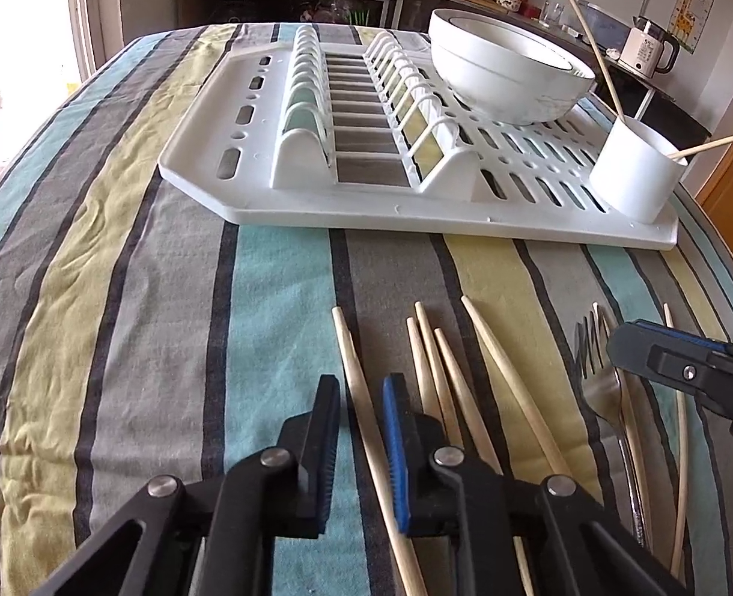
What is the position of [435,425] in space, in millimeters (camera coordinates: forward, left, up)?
(93, -19, -34)

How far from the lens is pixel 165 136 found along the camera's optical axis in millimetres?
208

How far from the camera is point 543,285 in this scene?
7.06 inches

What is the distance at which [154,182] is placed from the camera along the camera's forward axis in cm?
18.0

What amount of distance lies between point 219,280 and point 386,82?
23.3 centimetres

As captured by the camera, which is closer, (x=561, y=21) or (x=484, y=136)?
(x=484, y=136)

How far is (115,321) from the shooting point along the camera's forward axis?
0.129 m

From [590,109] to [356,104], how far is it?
1.267ft

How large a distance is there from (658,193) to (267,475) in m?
0.291

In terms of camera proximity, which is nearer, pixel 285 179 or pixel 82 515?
pixel 82 515

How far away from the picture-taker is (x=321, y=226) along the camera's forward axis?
16.5 centimetres

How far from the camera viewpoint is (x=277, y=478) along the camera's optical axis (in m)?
0.072

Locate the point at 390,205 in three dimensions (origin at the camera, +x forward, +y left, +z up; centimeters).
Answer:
(17.5, -1.2, 4.5)

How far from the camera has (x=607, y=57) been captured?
90.7 cm

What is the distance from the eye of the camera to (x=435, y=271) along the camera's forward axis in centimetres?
17.2

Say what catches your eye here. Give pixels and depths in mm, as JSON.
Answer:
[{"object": "fork", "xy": [602, 376], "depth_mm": 151}, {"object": "white cup", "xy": [635, 175], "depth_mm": 201}, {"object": "white bowl", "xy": [509, 69], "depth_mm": 216}, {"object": "white drying rack", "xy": [341, 214], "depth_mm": 163}, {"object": "striped tablecloth", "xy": [125, 358], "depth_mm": 121}]

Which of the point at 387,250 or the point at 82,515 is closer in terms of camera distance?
the point at 82,515

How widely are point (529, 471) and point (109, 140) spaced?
31.7cm
